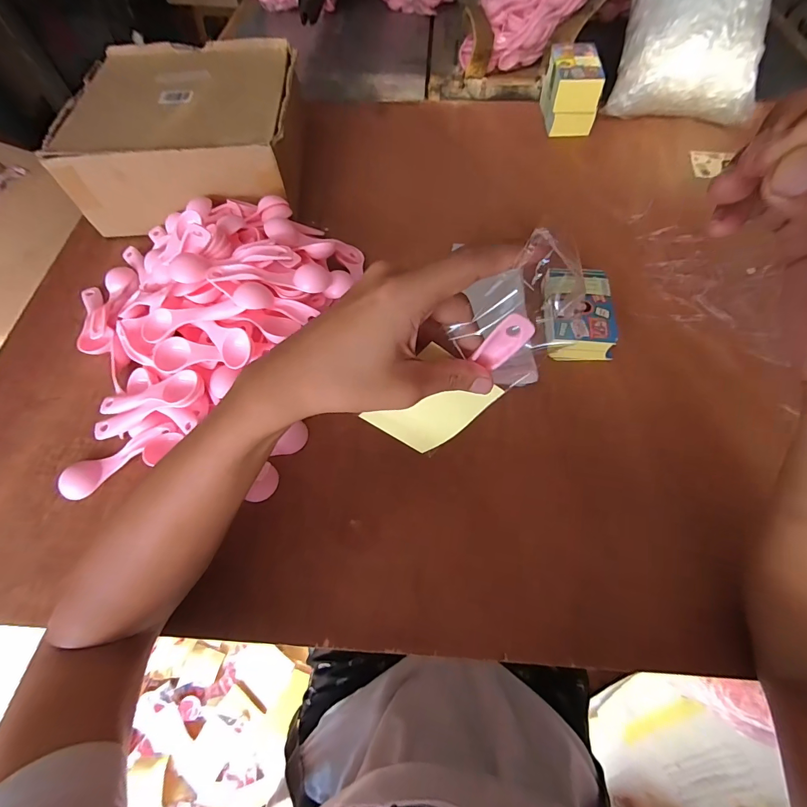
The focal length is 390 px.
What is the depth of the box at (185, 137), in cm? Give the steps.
Opposite edges: (36, 154), (300, 154)
Real size ~ 36.2 cm
Size in pixels = 300 - 36 = 264 px
Depth = focal length * real size / size in pixels = 390 * 36.2 / 264 = 53.5 cm
